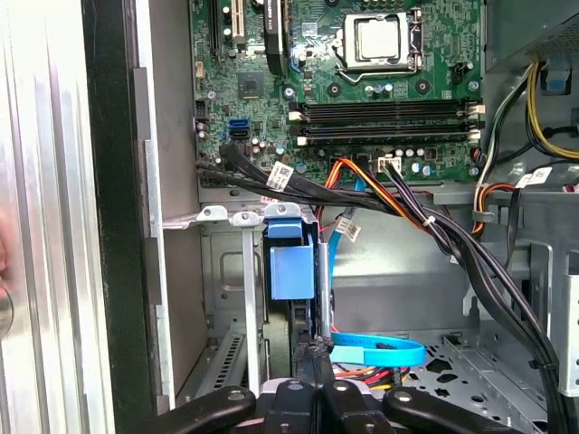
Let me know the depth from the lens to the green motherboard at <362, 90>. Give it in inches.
approximately 12.0 in
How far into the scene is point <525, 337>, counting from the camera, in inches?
approximately 8.1 in
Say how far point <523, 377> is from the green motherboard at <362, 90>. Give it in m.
approximately 0.257 m
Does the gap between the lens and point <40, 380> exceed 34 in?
no
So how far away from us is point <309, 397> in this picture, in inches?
approximately 4.2 in
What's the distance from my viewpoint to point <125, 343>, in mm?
approximately 161 mm
